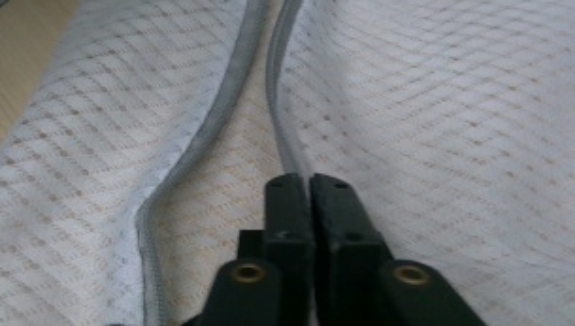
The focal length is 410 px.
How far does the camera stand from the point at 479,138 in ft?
0.420

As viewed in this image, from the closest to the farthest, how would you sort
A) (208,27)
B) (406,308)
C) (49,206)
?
(406,308) → (49,206) → (208,27)

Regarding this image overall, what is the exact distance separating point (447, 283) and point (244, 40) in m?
0.107

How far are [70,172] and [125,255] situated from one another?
0.035m

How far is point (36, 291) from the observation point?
96 mm

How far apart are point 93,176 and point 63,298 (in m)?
0.032

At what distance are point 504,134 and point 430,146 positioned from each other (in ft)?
0.074

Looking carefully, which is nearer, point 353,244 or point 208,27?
point 353,244

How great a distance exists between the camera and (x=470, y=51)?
0.474ft

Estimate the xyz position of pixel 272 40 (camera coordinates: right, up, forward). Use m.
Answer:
(-0.005, 0.043, 0.144)

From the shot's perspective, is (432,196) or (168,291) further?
(432,196)

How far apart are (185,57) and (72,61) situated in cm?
3.6

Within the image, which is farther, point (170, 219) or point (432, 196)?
point (432, 196)

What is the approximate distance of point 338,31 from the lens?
0.492 feet

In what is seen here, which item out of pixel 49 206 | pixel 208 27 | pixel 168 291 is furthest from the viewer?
pixel 208 27

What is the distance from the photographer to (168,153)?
10.2 centimetres

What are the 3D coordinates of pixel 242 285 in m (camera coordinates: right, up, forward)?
(-0.007, -0.020, 0.065)

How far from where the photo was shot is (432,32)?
0.150 metres

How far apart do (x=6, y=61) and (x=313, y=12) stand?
0.110 m

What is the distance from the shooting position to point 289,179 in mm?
96

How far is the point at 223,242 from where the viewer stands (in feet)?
0.311

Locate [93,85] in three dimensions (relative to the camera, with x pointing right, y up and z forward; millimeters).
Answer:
(-61, 24, 126)

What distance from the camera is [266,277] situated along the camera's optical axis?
67mm
